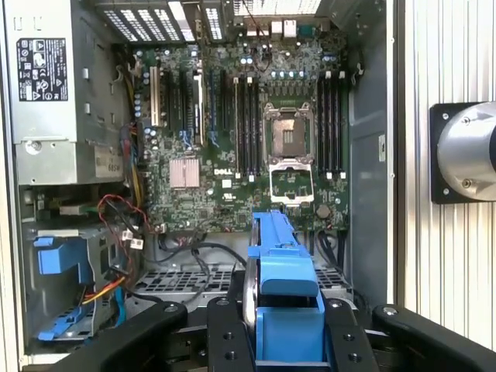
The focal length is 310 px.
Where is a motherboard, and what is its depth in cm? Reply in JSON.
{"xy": [242, 119], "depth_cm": 46.2}
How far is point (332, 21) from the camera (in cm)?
43.8
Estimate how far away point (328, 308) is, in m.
0.108
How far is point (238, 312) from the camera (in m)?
0.105
